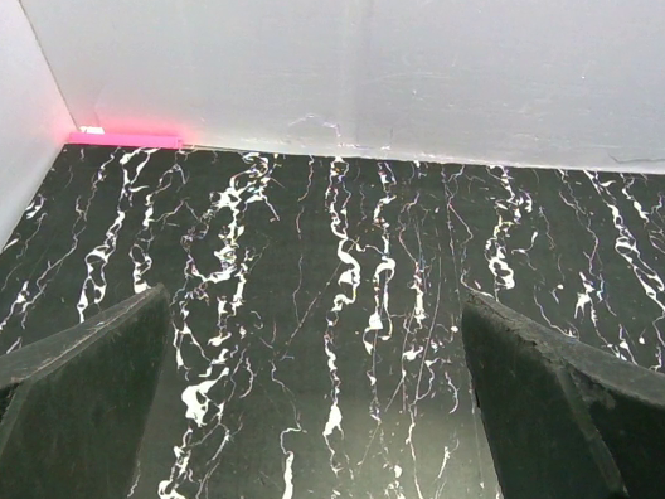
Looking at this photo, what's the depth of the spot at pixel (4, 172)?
Approx. 557 millimetres.
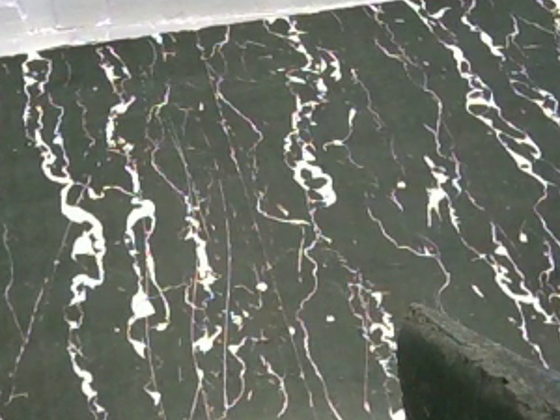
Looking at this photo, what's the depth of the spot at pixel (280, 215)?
Approx. 519 millimetres.
